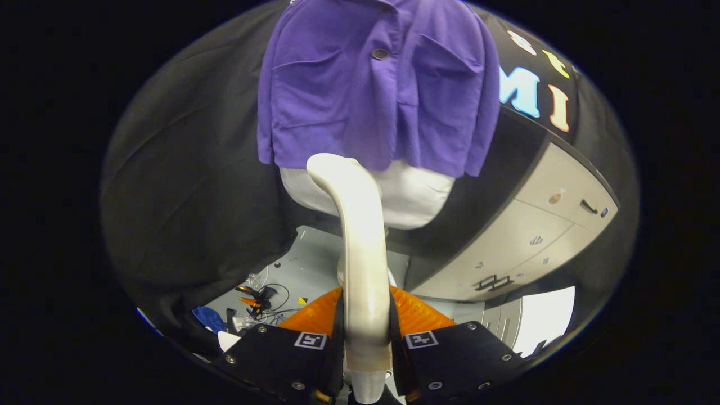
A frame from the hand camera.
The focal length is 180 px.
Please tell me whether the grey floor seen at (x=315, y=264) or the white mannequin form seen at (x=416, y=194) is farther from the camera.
the grey floor

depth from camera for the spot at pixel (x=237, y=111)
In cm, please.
approx. 50.9 cm

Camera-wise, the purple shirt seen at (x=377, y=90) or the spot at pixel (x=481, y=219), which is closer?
the purple shirt seen at (x=377, y=90)

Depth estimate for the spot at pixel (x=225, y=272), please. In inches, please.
approx. 28.5 in

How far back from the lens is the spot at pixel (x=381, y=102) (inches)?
approx. 6.3 in

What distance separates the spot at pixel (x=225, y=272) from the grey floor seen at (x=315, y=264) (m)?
approx. 0.544 m

